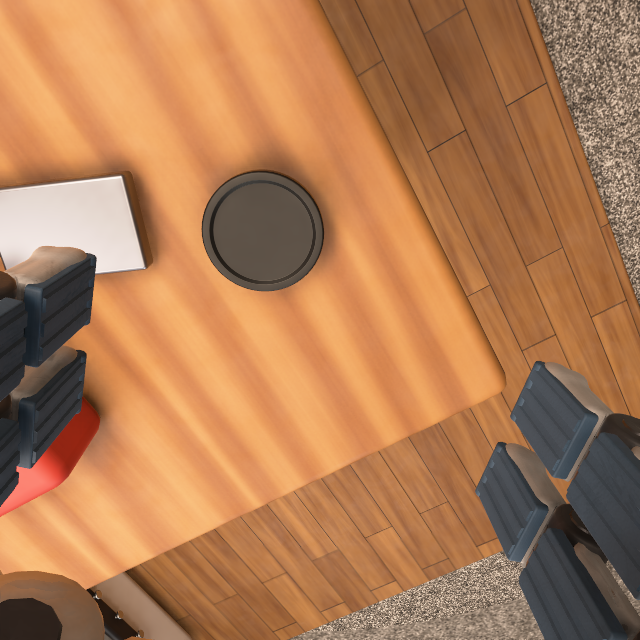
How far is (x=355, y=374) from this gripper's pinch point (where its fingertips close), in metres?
0.233

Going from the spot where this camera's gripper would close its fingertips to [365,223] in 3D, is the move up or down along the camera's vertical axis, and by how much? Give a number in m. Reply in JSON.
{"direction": "up", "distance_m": 0.080}

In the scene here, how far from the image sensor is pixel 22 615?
1.79 inches

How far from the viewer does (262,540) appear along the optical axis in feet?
5.040

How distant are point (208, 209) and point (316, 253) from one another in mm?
70

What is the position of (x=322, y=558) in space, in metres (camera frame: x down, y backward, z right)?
(0.719, -1.569, 0.008)

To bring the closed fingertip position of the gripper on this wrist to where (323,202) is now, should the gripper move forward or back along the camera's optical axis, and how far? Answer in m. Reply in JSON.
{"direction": "forward", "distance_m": 0.180}

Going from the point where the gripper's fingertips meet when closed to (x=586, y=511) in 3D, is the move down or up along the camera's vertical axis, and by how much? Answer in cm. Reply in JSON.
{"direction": "down", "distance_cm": 2.3}

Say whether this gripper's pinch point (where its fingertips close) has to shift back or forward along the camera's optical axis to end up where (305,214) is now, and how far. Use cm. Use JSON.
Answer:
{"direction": "forward", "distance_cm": 16.5}

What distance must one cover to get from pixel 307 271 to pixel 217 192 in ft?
0.235

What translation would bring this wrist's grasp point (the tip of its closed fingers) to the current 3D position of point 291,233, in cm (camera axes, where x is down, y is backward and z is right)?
(-7.1, -16.9, -1.3)

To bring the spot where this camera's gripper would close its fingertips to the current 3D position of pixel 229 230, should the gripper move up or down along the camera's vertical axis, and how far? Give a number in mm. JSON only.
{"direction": "up", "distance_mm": 73}

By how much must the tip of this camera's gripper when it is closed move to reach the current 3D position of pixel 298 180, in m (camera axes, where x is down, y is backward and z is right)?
(-0.105, -0.175, -0.009)

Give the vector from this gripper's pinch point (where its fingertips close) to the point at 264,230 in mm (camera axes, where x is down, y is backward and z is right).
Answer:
(-73, -168, -30)

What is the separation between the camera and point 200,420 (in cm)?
39.1

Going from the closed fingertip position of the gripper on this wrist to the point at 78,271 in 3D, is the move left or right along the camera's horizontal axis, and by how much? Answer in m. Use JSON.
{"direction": "left", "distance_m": 0.053}

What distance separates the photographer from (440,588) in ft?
5.450

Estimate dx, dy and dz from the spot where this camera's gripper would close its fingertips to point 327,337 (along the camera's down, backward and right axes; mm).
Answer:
(-6, -218, 9)

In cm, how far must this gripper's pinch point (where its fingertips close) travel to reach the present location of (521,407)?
6.1

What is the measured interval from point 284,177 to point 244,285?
0.235ft
